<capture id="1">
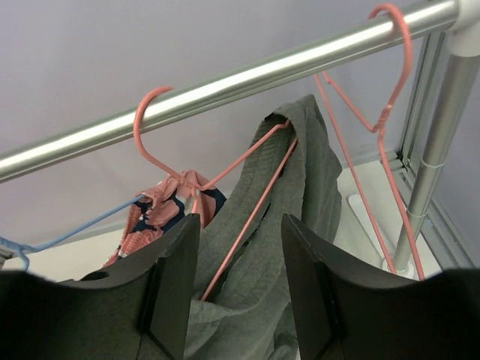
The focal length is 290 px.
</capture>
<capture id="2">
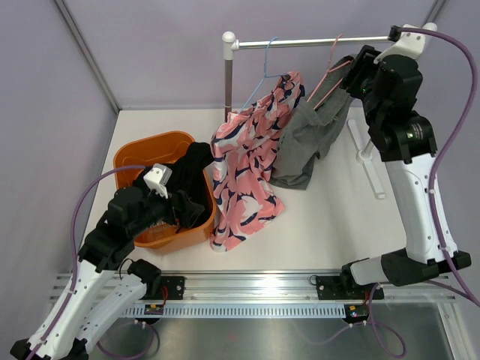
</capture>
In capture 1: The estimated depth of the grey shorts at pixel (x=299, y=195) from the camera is 35.1 centimeters.
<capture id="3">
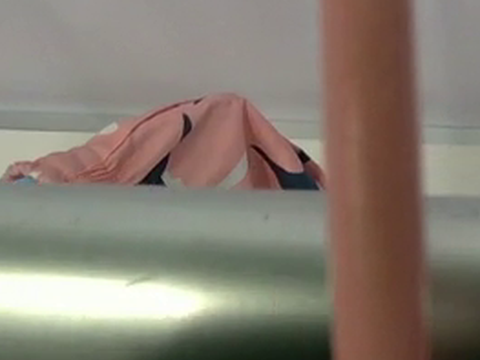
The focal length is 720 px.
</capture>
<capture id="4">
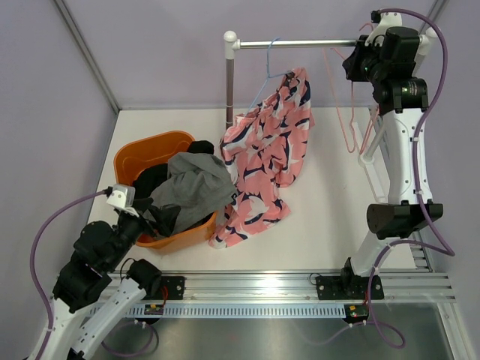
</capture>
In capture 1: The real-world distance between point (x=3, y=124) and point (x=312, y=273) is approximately 67.2 centimeters.
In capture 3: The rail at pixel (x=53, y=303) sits 8.2 centimeters from the camera.
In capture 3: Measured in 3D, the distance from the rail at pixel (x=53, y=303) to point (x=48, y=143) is 71.5 centimeters.
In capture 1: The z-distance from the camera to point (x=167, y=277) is 8.4 centimeters.
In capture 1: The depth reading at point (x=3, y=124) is 54.5 centimeters.
